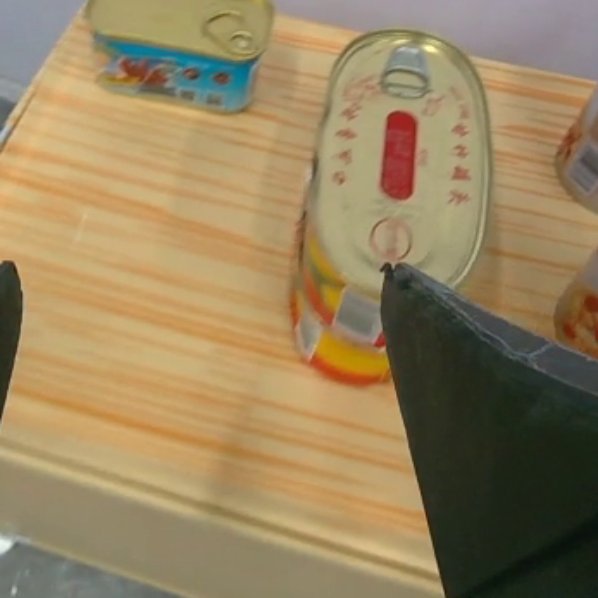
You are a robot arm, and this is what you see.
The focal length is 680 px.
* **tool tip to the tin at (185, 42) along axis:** 212 millimetres.
